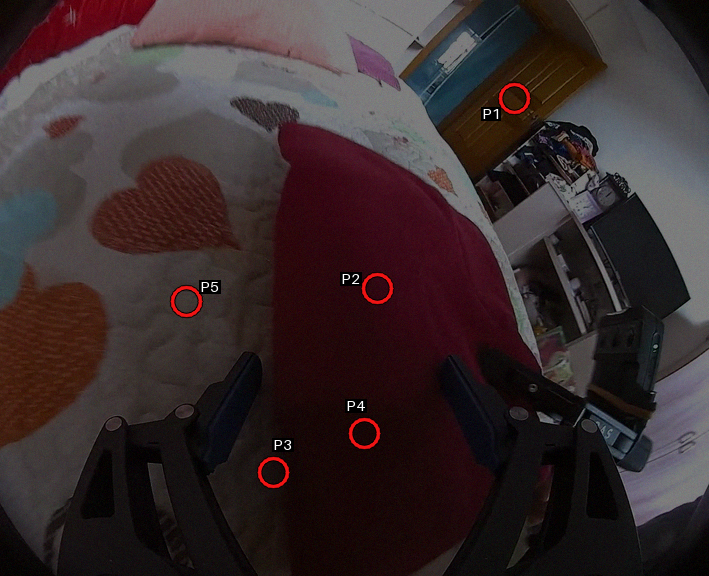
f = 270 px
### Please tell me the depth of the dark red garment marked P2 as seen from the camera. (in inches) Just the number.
5.6

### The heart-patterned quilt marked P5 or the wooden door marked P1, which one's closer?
heart-patterned quilt

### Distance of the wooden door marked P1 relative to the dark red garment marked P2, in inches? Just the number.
116.3

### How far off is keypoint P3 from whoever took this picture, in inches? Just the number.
4.1

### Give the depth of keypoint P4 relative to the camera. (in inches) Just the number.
4.4

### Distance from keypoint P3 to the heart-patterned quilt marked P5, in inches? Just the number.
3.7

